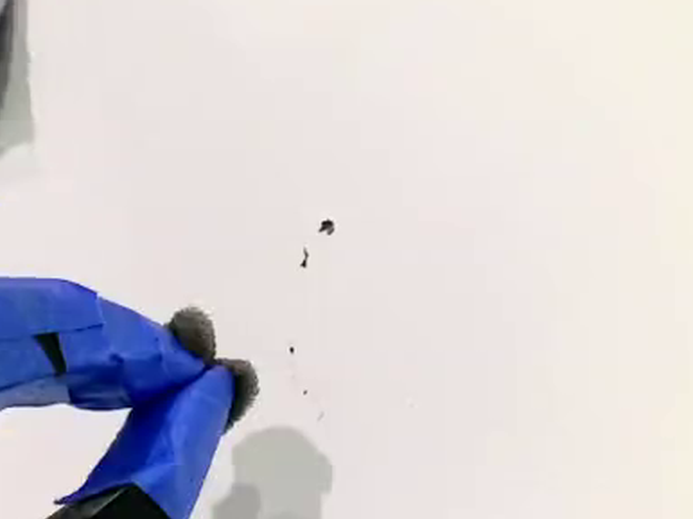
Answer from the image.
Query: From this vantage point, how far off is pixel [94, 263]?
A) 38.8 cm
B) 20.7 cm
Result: B)
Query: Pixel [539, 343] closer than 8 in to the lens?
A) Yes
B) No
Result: A)
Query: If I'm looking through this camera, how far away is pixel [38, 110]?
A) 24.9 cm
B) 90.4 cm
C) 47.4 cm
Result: A)
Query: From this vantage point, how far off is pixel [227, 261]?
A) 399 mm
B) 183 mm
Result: B)
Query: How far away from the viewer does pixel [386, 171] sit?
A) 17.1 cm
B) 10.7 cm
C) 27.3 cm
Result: A)
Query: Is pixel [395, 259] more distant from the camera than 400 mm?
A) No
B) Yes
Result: A)
